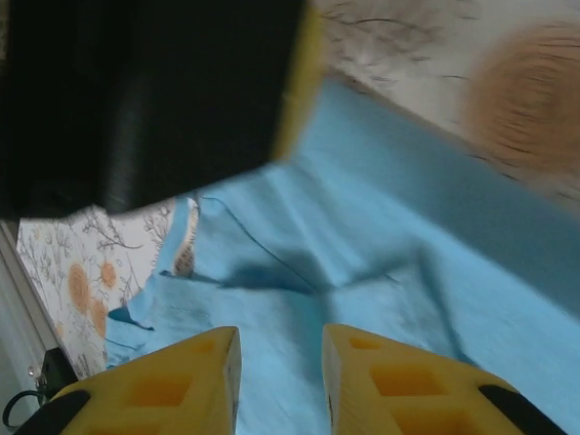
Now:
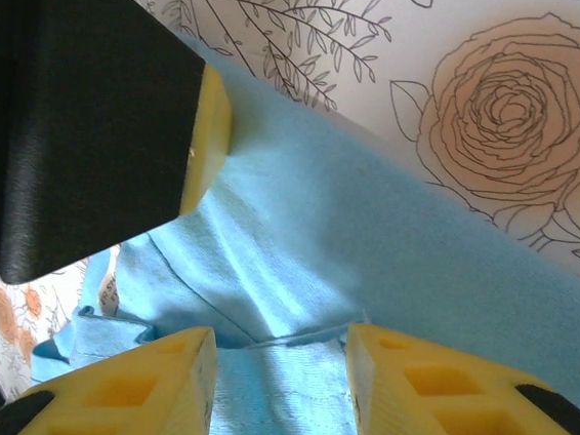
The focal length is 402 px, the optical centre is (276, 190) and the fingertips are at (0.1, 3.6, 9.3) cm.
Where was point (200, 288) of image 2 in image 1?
[271, 247]
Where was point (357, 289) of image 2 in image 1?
[405, 241]
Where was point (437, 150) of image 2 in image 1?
[474, 129]
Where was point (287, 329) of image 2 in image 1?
[343, 275]
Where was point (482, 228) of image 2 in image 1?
[511, 189]
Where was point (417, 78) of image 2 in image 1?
[461, 73]
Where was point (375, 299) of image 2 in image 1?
[424, 248]
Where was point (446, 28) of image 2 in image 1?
[485, 35]
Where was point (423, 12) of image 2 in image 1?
[469, 23]
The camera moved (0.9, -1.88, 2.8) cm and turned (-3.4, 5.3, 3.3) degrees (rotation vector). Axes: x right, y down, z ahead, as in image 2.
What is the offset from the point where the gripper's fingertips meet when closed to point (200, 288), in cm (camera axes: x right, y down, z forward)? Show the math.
Match in image 1: (271, 247)
Lens distortion: small
Without the rotation = (271, 247) rotated by (3.4, -5.3, -3.3) degrees = (236, 224)
Parallax in y = 224 − 288 = -64 px
Pixels from centre = 224 − 190 = 34 px
Depth = (focal length × move down − pixels from centre × move ahead) / parallax = (402 × (-1.88) − 34 × 2.8) / (-64) = (-755.76 − 95.2) / (-64) = -850.96 / (-64) = 13.3 cm
Right of the camera = (x − centre x) × depth / focal length = (200 − 276) × 13.3 / 402 = -2.5 cm
Down from the camera = (y − centre y) × depth / focal length = (288 − 190) × 13.3 / 402 = 3.2 cm
From the fingertips = (right, down, depth) − fingertips = (-2.5, 3.2, 13.3) − (0.1, 3.6, 9.3) = (-2.6, -0.4, 4.0) cm
If I closed now, would that point be between the fingertips? no
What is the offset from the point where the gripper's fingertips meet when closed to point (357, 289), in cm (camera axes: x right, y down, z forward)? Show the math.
Match in image 1: (405, 241)
Lens distortion: small
Without the rotation = (405, 241) rotated by (3.4, -5.3, -3.3) degrees = (366, 210)
Parallax in y = 210 − 289 = -79 px
Pixels from centre = 210 − 190 = 20 px
Depth = (focal length × move down − pixels from centre × move ahead) / parallax = (402 × (-1.88) − 20 × 2.8) / (-79) = (-755.76 − 56) / (-79) = -811.76 / (-79) = 10.3 cm
Right of the camera = (x − centre x) × depth / focal length = (357 − 276) × 10.3 / 402 = 2.1 cm
Down from the camera = (y − centre y) × depth / focal length = (289 − 190) × 10.3 / 402 = 2.5 cm
From the fingertips = (right, down, depth) − fingertips = (2.1, 2.5, 10.3) − (0.1, 3.6, 9.3) = (2.0, -1.1, 1.0) cm
If I closed now, would that point be between the fingertips? maybe
